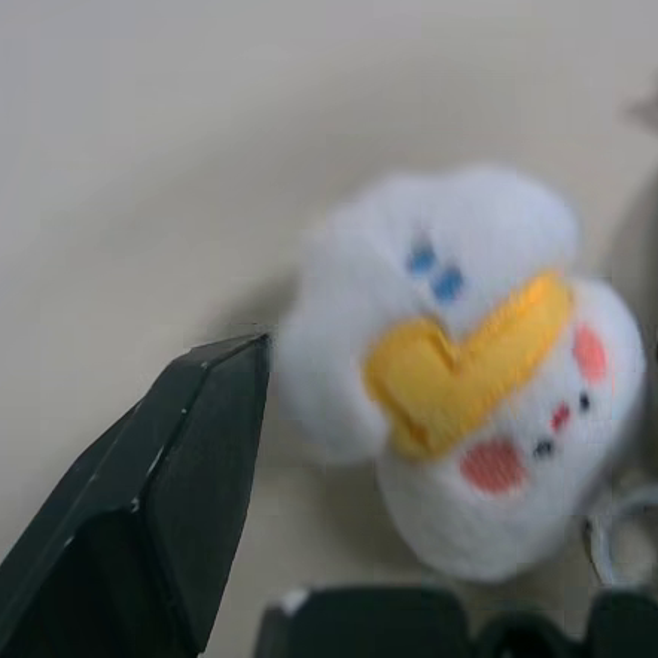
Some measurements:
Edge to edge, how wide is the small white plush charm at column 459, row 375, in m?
Roughly 0.066 m.

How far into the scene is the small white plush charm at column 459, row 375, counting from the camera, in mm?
I'd estimate 94 mm.

